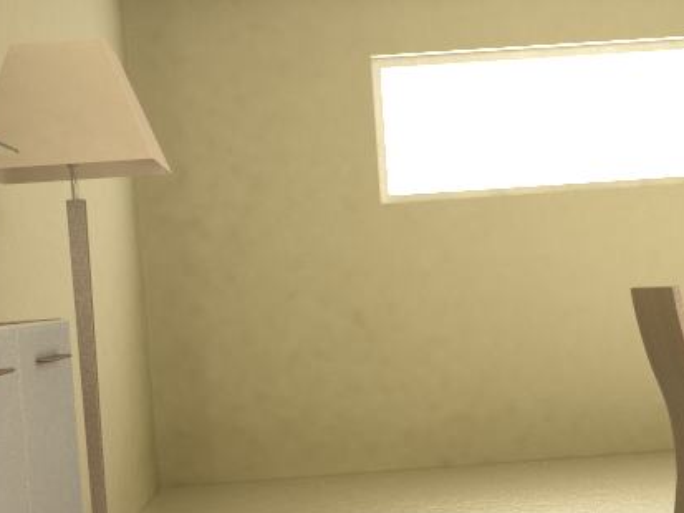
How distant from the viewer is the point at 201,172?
27.6ft

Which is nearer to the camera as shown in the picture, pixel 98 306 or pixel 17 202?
pixel 17 202

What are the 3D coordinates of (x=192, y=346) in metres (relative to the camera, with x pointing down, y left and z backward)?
(0.52, 0.85, -8.37)

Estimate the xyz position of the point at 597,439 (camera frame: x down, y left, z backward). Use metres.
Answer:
(1.06, -1.47, -8.40)

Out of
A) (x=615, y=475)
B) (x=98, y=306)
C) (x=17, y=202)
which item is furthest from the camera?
(x=615, y=475)

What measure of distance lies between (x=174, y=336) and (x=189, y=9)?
1.86 m

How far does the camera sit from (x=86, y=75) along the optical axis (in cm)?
400

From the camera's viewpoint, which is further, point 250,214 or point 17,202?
point 250,214

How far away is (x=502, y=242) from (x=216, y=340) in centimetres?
173

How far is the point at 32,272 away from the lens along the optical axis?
5062mm

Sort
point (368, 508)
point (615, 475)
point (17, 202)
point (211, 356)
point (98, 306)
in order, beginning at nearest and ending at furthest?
point (17, 202)
point (98, 306)
point (368, 508)
point (615, 475)
point (211, 356)

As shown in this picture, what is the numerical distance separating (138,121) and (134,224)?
13.8 feet

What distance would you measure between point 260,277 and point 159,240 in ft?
1.99

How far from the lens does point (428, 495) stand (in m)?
7.31

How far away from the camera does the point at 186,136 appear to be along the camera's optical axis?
8404mm

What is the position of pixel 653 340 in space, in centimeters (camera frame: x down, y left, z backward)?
(20, -73, -342)

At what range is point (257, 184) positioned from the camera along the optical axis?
8407 millimetres

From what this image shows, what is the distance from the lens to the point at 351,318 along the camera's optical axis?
839 centimetres

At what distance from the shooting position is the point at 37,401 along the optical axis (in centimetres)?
298

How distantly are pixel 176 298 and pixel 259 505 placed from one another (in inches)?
59.8

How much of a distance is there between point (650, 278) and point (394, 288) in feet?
4.83

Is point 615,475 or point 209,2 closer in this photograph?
point 615,475

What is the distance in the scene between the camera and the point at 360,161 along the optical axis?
8.42m
